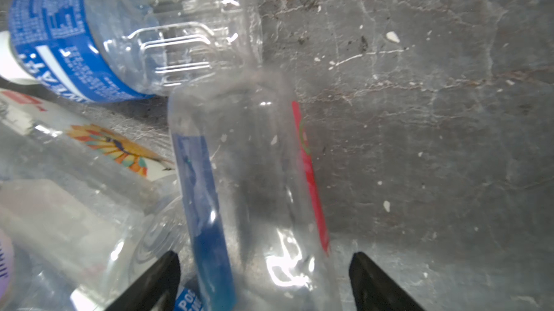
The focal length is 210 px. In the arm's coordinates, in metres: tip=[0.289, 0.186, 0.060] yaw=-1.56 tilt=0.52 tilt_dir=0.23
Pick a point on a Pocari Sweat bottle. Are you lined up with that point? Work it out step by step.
Pocari Sweat bottle: at (109, 36)
Where the gripper would land: (272, 222)
Gap right in the picture ≈ -0.071 m
Gap up in the picture ≈ 0.098 m
Picture right, in the arm's axes = (cos(yaw), sin(yaw)) = (cos(-1.56), sin(-1.56)) = (0.011, -1.000)
Picture up, in the arm's axes = (-sin(yaw), cos(yaw)) = (1.000, 0.011)
Move = gap right × picture right + gap up × picture up = -0.071 × (0.011, -1.000) + 0.098 × (1.000, 0.011) = (0.097, 0.072) m
New position = tip + move = (0.289, 0.186) + (0.097, 0.072) = (0.386, 0.258) m
Length of the move = √(0.097² + 0.072²) = 0.121 m
Lined up (within 0.02 m)? 0.121 ≥ 0.02, so no
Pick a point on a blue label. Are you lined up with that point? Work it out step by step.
Blue label: at (54, 45)
Where the gripper would land: (272, 222)
Gap right in the picture ≈ -0.098 m
Gap up in the picture ≈ 0.095 m
Picture right, in the arm's axes = (cos(yaw), sin(yaw)) = (cos(-1.56), sin(-1.56)) = (0.011, -1.000)
Picture up, in the arm's axes = (-sin(yaw), cos(yaw)) = (1.000, 0.011)
Move = gap right × picture right + gap up × picture up = -0.098 × (0.011, -1.000) + 0.095 × (1.000, 0.011) = (0.094, 0.099) m
New position = tip + move = (0.289, 0.186) + (0.094, 0.099) = (0.383, 0.285) m
Length of the move = √(0.094² + 0.099²) = 0.137 m
Lined up (within 0.02 m)? 0.137 ≥ 0.02, so no
